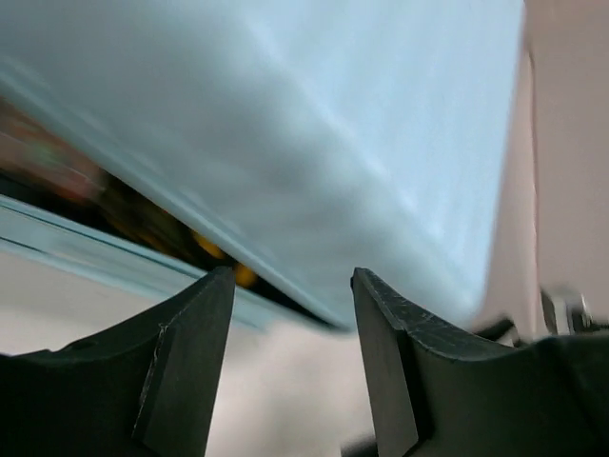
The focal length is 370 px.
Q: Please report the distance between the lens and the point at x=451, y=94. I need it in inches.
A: Approximately 10.0 in
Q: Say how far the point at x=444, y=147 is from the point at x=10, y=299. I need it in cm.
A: Approximately 32.9 cm
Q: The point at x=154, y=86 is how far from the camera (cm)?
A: Approximately 14.4 cm
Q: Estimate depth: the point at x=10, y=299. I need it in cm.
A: Approximately 27.2 cm
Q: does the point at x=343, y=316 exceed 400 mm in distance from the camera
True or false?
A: False
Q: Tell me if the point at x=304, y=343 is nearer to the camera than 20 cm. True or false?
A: False
